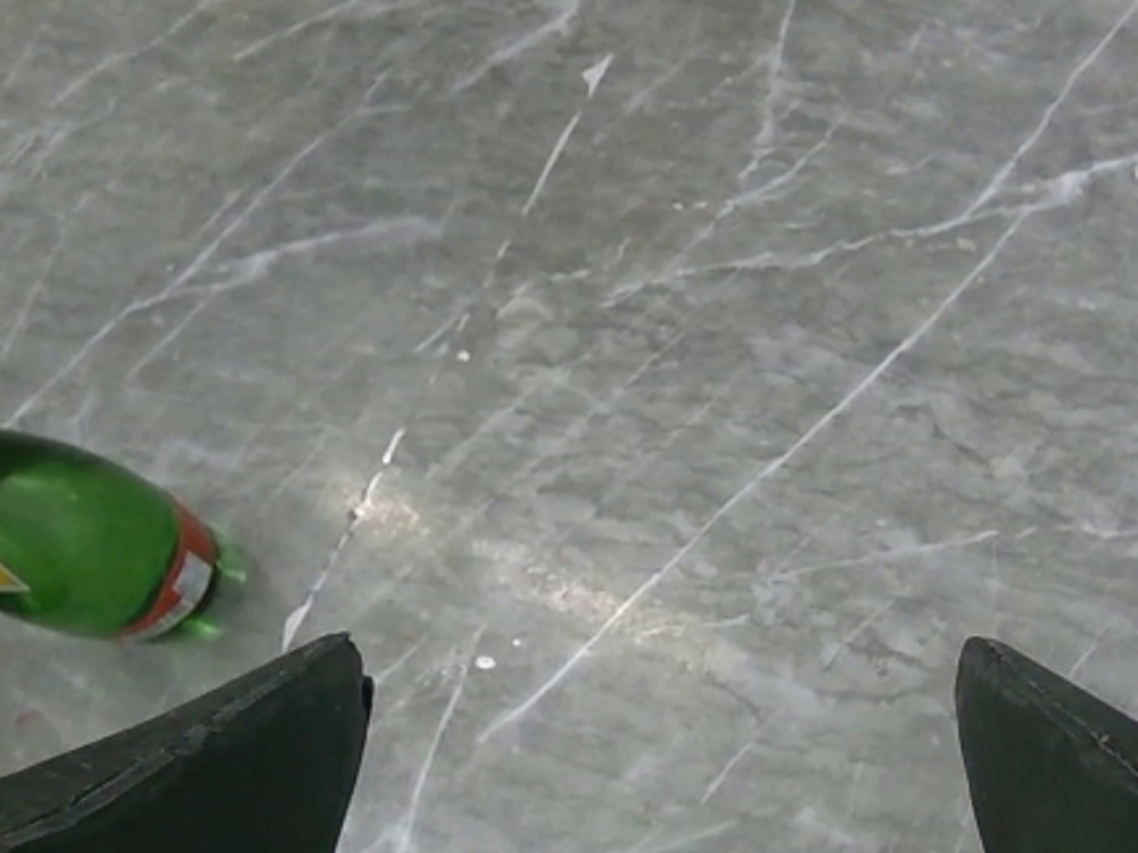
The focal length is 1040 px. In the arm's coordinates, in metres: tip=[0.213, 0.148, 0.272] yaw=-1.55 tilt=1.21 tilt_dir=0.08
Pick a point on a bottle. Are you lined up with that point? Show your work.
Bottle: at (35, 526)
Going straight down, the gripper lands at: (779, 805)
Offset right in the picture ≈ -0.245 m
Offset up in the picture ≈ 0.084 m
Picture right, in the arm's axes = (cos(yaw), sin(yaw)) = (cos(-1.55), sin(-1.55)) = (0.021, -1.000)
Picture up, in the arm's axes = (-sin(yaw), cos(yaw)) = (1.000, 0.021)
Move = offset right · picture right + offset up · picture up = -0.245 · (0.021, -1.000) + 0.084 · (1.000, 0.021) = (0.079, 0.247) m
Goal = tip + move = (0.213, 0.148) + (0.079, 0.247) = (0.292, 0.395) m
Length of the move = √(0.079² + 0.247²) = 0.259 m
Lined up (within 0.02 m)? 0.259 ≥ 0.02, so no
